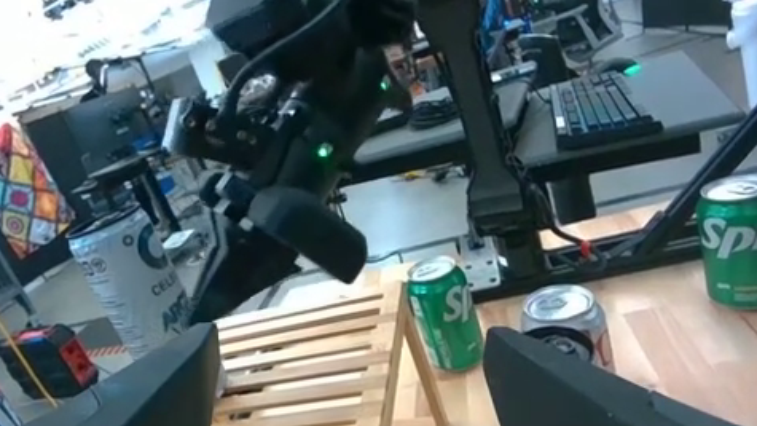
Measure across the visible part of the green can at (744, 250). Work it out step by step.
Actual span: about 12.9 cm
Edge pixels: (738, 176), (749, 308)
Span in pixels = sqrt((749 - 738)^2 + (308 - 176)^2) = 132 px
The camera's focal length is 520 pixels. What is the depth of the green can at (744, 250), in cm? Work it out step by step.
Distance from the camera = focal length * actual span / span in pixels = 520 * 12.9 / 132 = 50.8 cm
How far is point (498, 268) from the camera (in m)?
0.717
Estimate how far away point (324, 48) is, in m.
0.296
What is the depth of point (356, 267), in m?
0.273
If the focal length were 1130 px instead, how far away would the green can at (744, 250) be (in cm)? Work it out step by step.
Distance from the camera = focal length * actual span / span in pixels = 1130 * 12.9 / 132 = 110.4 cm
